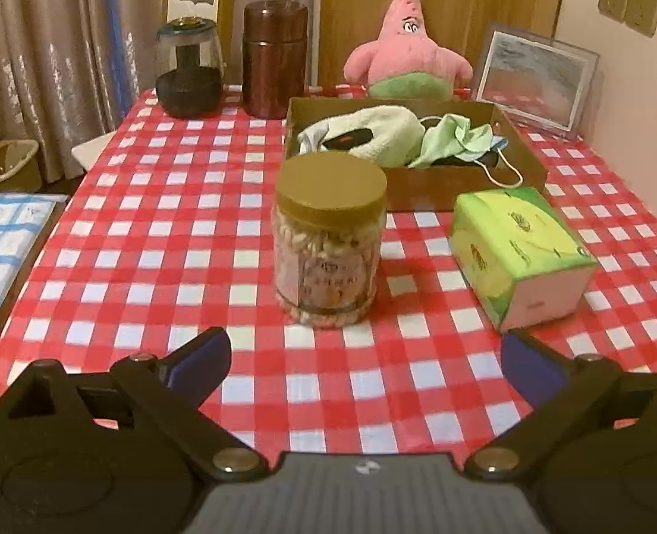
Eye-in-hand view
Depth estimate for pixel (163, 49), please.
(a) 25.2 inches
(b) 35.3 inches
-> (a) 25.2 inches
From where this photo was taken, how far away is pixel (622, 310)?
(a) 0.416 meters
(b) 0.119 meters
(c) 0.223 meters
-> (a) 0.416 meters
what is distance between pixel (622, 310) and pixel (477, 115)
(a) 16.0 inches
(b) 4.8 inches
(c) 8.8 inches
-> (a) 16.0 inches
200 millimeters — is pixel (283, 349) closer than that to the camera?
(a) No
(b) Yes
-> (a) No
